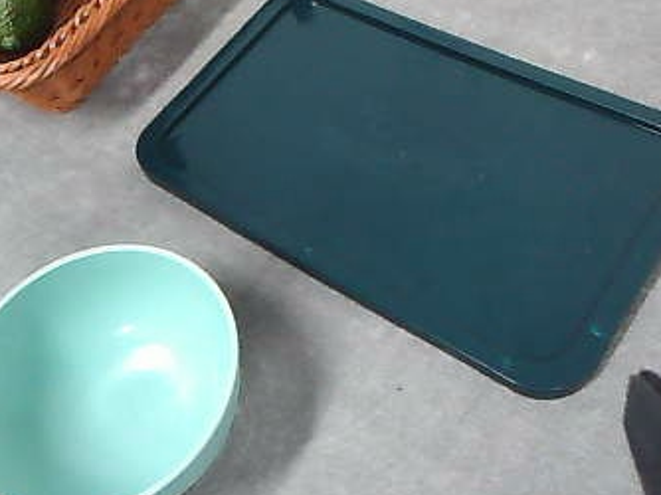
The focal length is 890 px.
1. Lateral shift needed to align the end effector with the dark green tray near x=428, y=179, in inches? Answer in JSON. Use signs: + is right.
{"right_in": 2.6}
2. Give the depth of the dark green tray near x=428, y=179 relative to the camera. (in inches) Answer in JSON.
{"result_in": 17.6}
